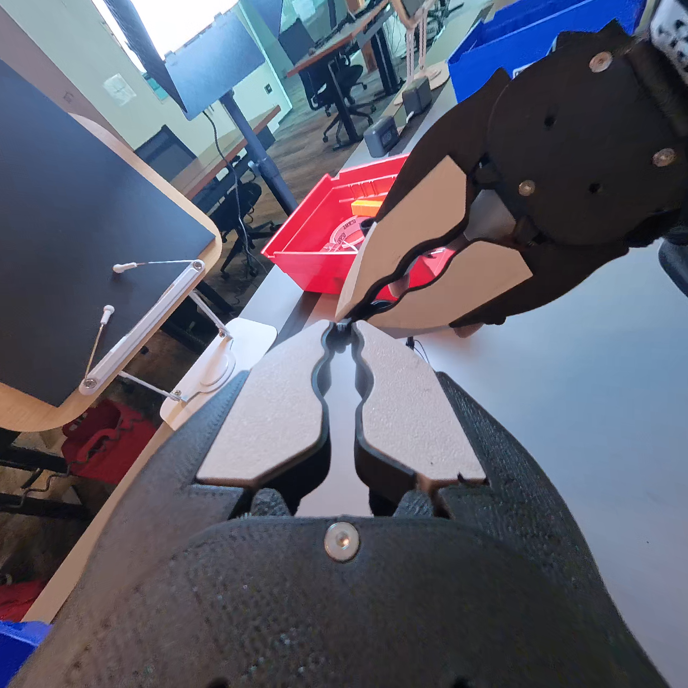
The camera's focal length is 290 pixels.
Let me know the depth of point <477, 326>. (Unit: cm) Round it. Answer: 16 centimetres
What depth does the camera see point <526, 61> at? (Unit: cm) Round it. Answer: 54 centimetres
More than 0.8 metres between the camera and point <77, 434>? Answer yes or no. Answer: yes
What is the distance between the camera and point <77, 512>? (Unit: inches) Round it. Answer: 61 inches
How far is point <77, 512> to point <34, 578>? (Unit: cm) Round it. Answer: 34 centimetres
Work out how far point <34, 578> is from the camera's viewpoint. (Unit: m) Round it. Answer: 1.47 metres
